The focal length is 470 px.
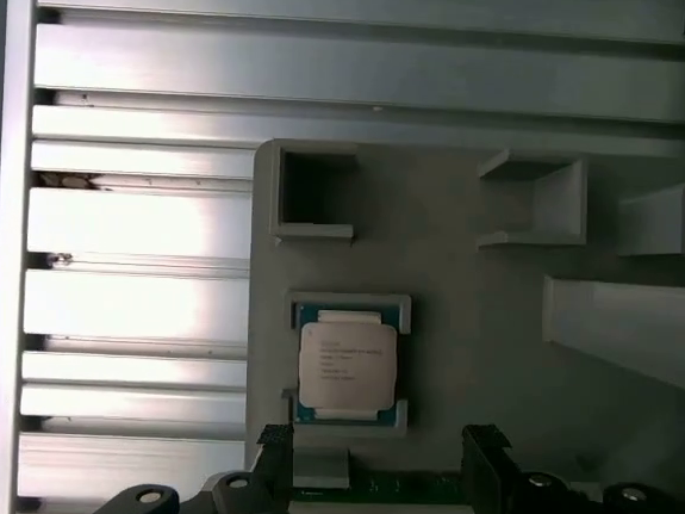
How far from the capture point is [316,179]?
0.22 metres

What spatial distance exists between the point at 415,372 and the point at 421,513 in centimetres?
6.9

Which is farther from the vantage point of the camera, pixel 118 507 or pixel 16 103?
pixel 16 103

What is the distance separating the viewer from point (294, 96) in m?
0.23

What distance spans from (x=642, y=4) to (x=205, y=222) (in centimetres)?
24.2

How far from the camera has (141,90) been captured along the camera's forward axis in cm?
22.9

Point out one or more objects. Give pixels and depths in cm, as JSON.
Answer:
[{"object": "grey holder", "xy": [471, 361], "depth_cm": 22.4}, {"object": "cpu", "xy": [346, 366], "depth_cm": 20.9}, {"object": "tabletop", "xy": [138, 222], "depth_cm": 23.0}]

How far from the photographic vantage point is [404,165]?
22.4cm

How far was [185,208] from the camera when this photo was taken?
23.0 cm

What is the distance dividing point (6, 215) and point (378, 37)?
200 millimetres

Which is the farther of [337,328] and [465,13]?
[465,13]

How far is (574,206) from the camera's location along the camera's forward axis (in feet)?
0.62

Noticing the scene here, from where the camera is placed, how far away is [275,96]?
0.753ft

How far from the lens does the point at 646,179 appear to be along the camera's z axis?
8.85 inches

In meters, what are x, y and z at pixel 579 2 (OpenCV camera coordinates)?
(0.118, -0.126, 0.230)

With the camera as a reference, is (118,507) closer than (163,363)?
Yes

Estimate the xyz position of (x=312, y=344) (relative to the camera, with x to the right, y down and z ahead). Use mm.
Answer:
(-13, 39, 209)

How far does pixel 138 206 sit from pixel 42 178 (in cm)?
5.0
